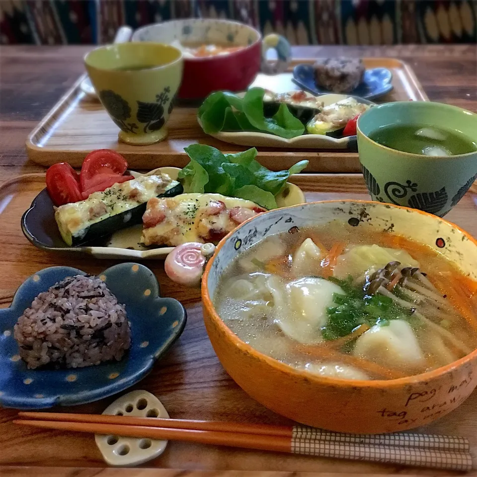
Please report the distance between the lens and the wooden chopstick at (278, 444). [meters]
0.378m
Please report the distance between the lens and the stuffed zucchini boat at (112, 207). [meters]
0.507m
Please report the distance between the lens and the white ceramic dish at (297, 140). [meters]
0.593m
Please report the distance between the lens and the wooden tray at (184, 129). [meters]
0.648m
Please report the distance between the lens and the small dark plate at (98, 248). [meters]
0.474m
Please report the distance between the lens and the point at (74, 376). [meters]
0.409m
